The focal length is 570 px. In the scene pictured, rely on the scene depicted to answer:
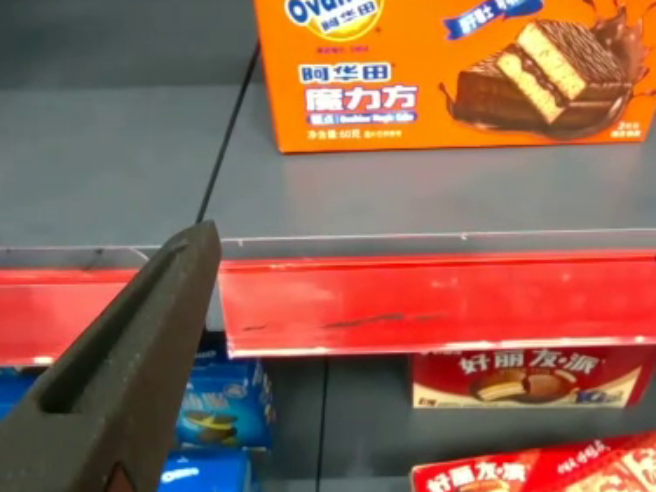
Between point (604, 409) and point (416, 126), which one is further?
point (604, 409)

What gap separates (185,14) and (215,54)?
0.236 ft

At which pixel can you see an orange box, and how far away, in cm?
(468, 42), 22.2 cm

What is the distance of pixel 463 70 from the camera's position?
0.230 metres

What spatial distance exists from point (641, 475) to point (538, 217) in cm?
32.5

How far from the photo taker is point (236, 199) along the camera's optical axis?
0.243 m

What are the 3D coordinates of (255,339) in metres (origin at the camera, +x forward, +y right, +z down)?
(0.228, -0.027, 0.037)

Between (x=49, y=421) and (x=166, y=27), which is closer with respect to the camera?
(x=49, y=421)

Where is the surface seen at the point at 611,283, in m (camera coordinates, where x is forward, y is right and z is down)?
(0.202, 0.106, 0.014)

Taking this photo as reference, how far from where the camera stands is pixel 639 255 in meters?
0.197

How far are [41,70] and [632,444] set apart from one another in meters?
0.496

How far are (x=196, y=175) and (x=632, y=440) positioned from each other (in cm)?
40.3

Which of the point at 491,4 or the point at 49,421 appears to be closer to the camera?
the point at 49,421

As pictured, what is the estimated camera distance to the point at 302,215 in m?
0.231

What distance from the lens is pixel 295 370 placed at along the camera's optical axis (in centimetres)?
65.2

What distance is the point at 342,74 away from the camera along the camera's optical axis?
0.235m

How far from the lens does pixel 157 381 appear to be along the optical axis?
3.69 inches

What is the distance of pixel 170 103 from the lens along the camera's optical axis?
31.0 cm
